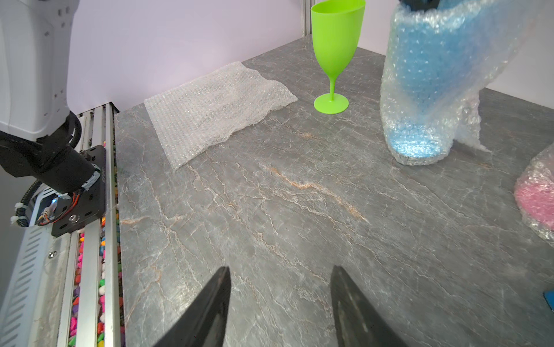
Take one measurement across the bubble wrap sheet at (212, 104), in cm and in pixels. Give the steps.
Actual size ~ 30.6 cm
Endpoints: (158, 136), (262, 76)
Size in pixels = sqrt((262 - 158)**2 + (136 - 76)**2) = 120 px
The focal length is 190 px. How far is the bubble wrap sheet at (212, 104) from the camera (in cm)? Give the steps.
Distance from the camera = focal length * actual size / size in pixels = 190 * 30.6 / 120 = 48.5 cm
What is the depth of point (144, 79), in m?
0.554
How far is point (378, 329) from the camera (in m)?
0.061
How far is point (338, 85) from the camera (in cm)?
48.2
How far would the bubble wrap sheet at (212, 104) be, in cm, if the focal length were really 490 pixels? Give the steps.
Distance from the camera = focal length * actual size / size in pixels = 490 * 30.6 / 120 = 125.0 cm
